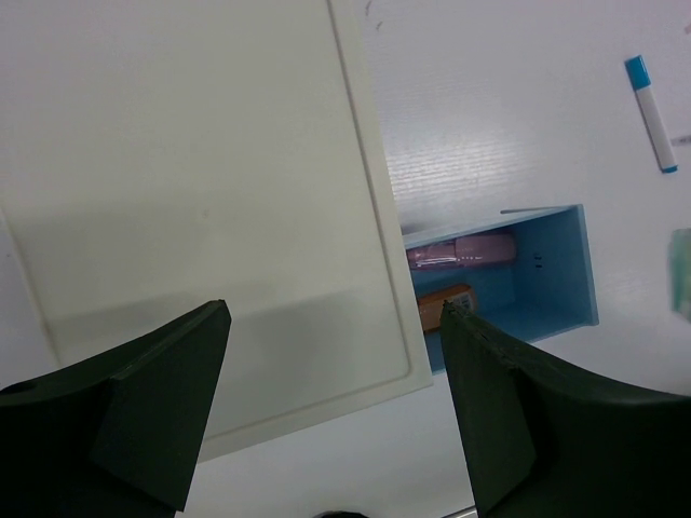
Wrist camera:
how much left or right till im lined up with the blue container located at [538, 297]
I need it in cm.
13.8 cm to the right

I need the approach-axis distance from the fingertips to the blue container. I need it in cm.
Around 8.5 cm

